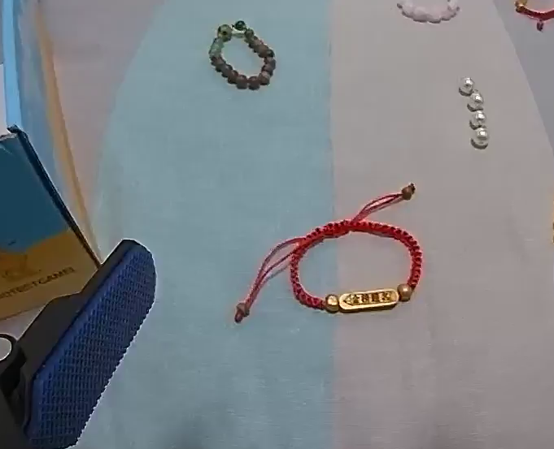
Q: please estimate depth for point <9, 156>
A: Roughly 17.2 centimetres.
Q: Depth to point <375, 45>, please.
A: Roughly 35.9 centimetres.
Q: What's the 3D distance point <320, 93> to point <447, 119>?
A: Roughly 8.8 centimetres.
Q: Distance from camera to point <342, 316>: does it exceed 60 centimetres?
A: No.
